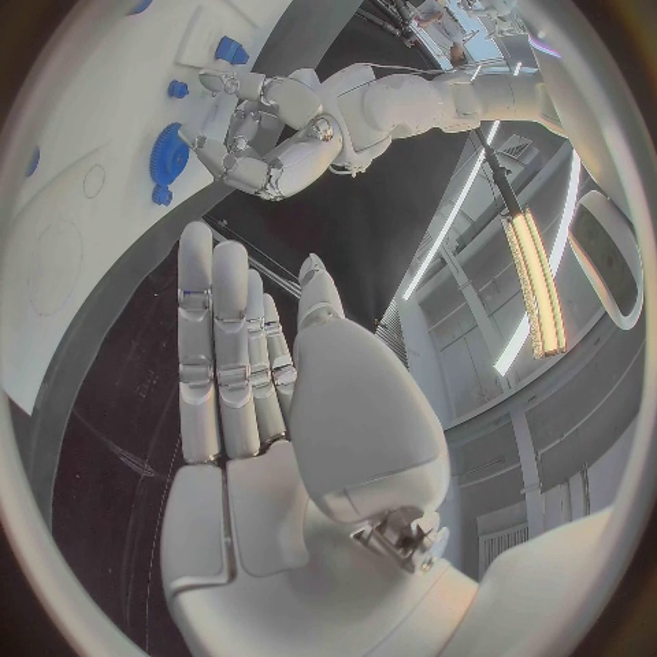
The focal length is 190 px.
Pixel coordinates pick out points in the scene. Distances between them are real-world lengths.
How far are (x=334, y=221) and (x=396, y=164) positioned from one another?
554 millimetres

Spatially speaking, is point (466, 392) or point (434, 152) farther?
point (466, 392)

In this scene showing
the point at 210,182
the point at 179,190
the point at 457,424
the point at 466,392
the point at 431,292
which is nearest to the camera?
the point at 179,190

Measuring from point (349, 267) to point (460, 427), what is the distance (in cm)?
171.0

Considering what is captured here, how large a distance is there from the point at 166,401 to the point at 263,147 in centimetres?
77.9

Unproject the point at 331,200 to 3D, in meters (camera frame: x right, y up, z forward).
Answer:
(0.059, 0.638, 1.055)

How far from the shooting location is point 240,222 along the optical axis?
0.983m

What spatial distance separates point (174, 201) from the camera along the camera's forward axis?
196 mm

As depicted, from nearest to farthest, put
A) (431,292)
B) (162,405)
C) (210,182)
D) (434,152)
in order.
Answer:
1. (210,182)
2. (162,405)
3. (434,152)
4. (431,292)

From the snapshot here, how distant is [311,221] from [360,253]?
0.380m

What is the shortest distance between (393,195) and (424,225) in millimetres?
327

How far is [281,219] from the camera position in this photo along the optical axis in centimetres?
104.1

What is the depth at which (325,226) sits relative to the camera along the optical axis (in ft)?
3.635

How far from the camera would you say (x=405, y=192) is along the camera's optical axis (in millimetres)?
1096

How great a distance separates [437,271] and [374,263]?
222.0 centimetres

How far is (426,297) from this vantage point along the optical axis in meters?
2.812

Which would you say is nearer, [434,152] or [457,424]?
[434,152]

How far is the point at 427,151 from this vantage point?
0.996m

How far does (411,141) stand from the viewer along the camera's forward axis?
958 millimetres

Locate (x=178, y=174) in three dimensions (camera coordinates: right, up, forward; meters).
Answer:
(-0.172, 0.146, 0.151)

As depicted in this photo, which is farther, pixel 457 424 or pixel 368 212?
pixel 457 424

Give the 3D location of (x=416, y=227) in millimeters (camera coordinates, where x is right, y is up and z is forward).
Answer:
(709, 600, 1207)

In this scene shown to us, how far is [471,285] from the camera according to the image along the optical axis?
1.902 m
